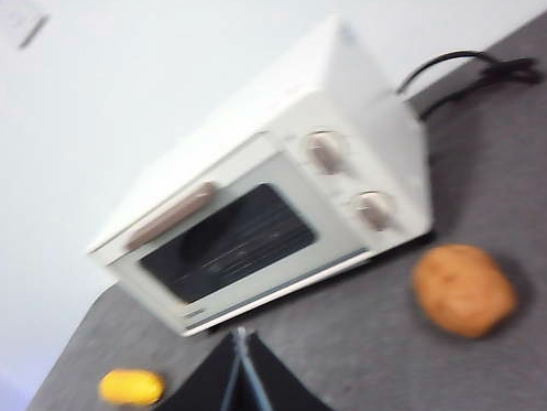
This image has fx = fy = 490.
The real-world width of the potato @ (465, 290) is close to 6.8 centimetres.
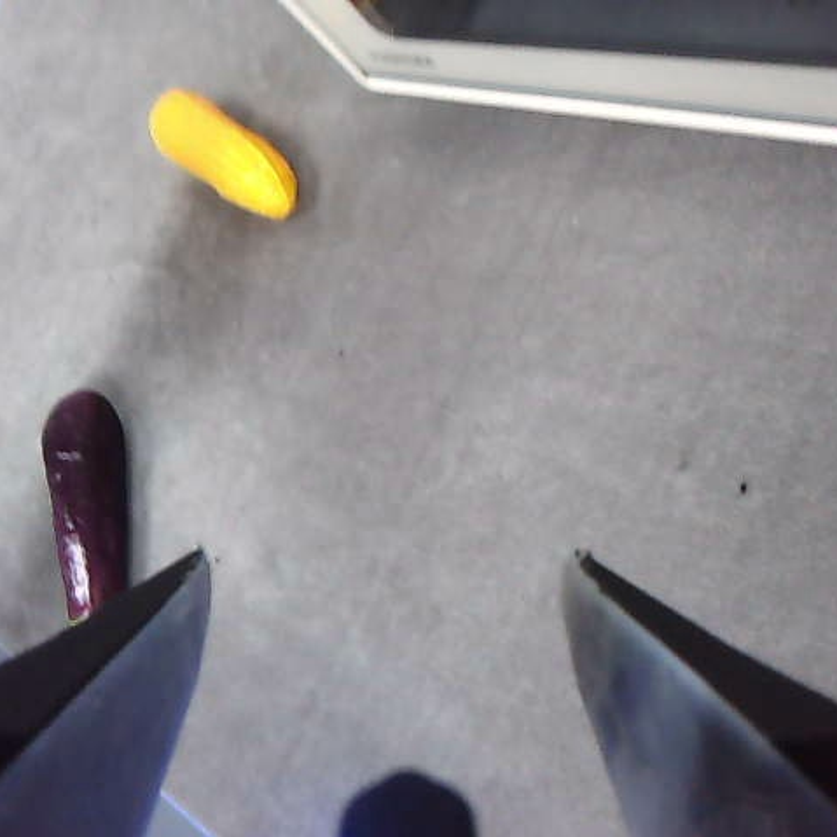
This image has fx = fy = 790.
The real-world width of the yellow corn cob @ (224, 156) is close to 4.0 centimetres.
